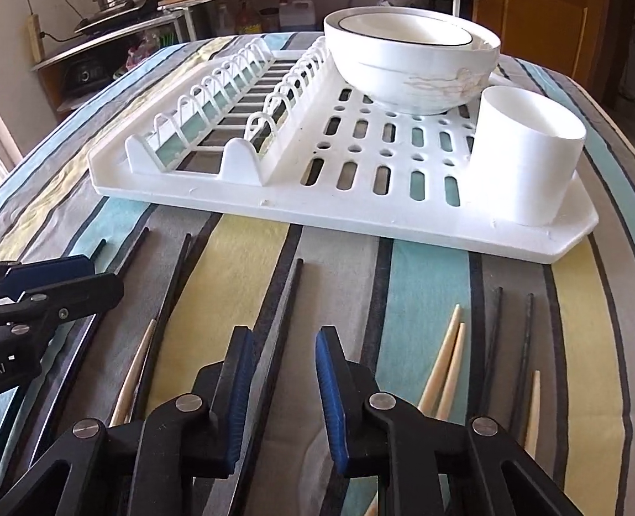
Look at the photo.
1. How far is the spot at (523, 229) from me, looking through this camera? (Unit: cm) Round it. Use a full sentence.
Measured from the camera, the spot at (523, 229) is 17 cm away.
2. Locate the white drying rack and estimate the distance from the camera (cm).
(339, 208), 19 cm
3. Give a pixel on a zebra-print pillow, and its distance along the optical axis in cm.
I don't see any zebra-print pillow in this image.
4. What is the distance between the camera and the spot at (172, 229)? (Unit: cm) Round it. Use a full sentence.
The z-distance from the camera to the spot at (172, 229) is 20 cm.
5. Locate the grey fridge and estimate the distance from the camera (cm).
No grey fridge in view, so I can't say.
